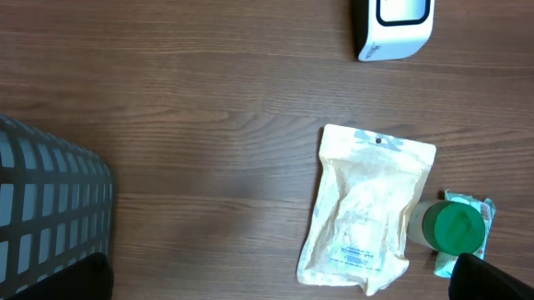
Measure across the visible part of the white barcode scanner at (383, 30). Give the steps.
Actual size ≈ 9.9 cm
Opposite edges: (354, 30), (431, 30)
Size in the image = 431 - 354 = 77 px
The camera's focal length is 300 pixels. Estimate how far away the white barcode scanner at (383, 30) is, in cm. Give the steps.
Depth = focal length * actual size / size in the image = 300 * 9.9 / 77 = 38.6 cm
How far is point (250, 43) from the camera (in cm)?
43.8
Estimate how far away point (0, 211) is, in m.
0.17
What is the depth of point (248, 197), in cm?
42.9
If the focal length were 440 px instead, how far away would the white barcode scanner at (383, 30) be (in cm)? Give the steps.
Depth = focal length * actual size / size in the image = 440 * 9.9 / 77 = 56.6 cm
